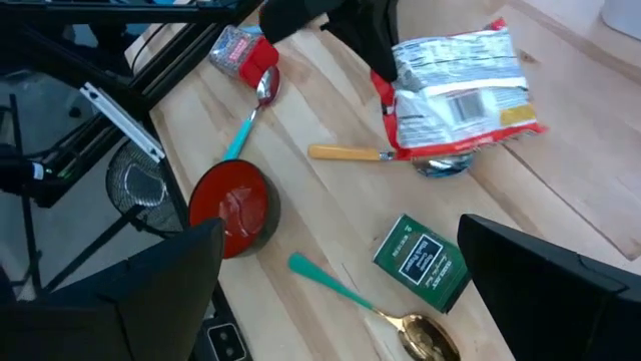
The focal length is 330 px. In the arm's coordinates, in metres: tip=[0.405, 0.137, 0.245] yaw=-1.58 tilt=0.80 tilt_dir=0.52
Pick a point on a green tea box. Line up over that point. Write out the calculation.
Green tea box: pixel (419, 259)
Where the gripper would land: (441, 263)
Error right in the picture ≈ -0.019 m
Error up in the picture ≈ 0.005 m
Picture right, in the arm's axes = (cos(yaw), sin(yaw)) = (cos(-1.58), sin(-1.58)) = (-0.009, -1.000)
Picture up, in the arm's axes = (-sin(yaw), cos(yaw)) = (1.000, -0.009)
Move = error right × picture right + error up × picture up = -0.019 × (-0.009, -1.000) + 0.005 × (1.000, -0.009) = (0.005, 0.019) m
New position = tip + move = (0.405, 0.137) + (0.005, 0.019) = (0.410, 0.156) m
Length of the move = √(0.005² + 0.019²) = 0.01965 m
Lined up before the move (within 0.02 m)? 0.01965 < 0.02, so yes
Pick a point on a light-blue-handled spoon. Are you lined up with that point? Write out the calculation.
Light-blue-handled spoon: pixel (267, 86)
Where the gripper would land: (441, 263)
Error right in the picture ≈ -0.205 m
Error up in the picture ≈ 0.245 m
Picture right, in the arm's axes = (cos(yaw), sin(yaw)) = (cos(-1.58), sin(-1.58)) = (-0.009, -1.000)
Picture up, in the arm's axes = (-sin(yaw), cos(yaw)) = (1.000, -0.009)
Move = error right × picture right + error up × picture up = -0.205 × (-0.009, -1.000) + 0.245 × (1.000, -0.009) = (0.247, 0.203) m
New position = tip + move = (0.405, 0.137) + (0.247, 0.203) = (0.652, 0.340) m
Length of the move = √(0.247² + 0.203²) = 0.320 m
Lined up (within 0.02 m)? 0.320 ≥ 0.02, so no
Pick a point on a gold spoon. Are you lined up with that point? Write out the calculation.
Gold spoon: pixel (428, 345)
Where the gripper would land: (441, 263)
Error right in the picture ≈ -0.019 m
Error up in the picture ≈ -0.070 m
Picture right, in the arm's axes = (cos(yaw), sin(yaw)) = (cos(-1.58), sin(-1.58)) = (-0.009, -1.000)
Picture up, in the arm's axes = (-sin(yaw), cos(yaw)) = (1.000, -0.009)
Move = error right × picture right + error up × picture up = -0.019 × (-0.009, -1.000) + (-0.070) × (1.000, -0.009) = (-0.070, 0.020) m
New position = tip + move = (0.405, 0.137) + (-0.070, 0.020) = (0.335, 0.157) m
Length of the move = √((-0.070)² + 0.020²) = 0.073 m
Lined up (within 0.02 m)? 0.073 ≥ 0.02, so no
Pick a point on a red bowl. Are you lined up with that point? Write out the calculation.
Red bowl: pixel (234, 196)
Where the gripper would land: (441, 263)
Error right in the picture ≈ -0.228 m
Error up in the picture ≈ 0.085 m
Picture right, in the arm's axes = (cos(yaw), sin(yaw)) = (cos(-1.58), sin(-1.58)) = (-0.009, -1.000)
Picture up, in the arm's axes = (-sin(yaw), cos(yaw)) = (1.000, -0.009)
Move = error right × picture right + error up × picture up = -0.228 × (-0.009, -1.000) + 0.085 × (1.000, -0.009) = (0.087, 0.227) m
New position = tip + move = (0.405, 0.137) + (0.087, 0.227) = (0.492, 0.364) m
Length of the move = √(0.087² + 0.227²) = 0.243 m
Lined up (within 0.02 m)? 0.243 ≥ 0.02, so no
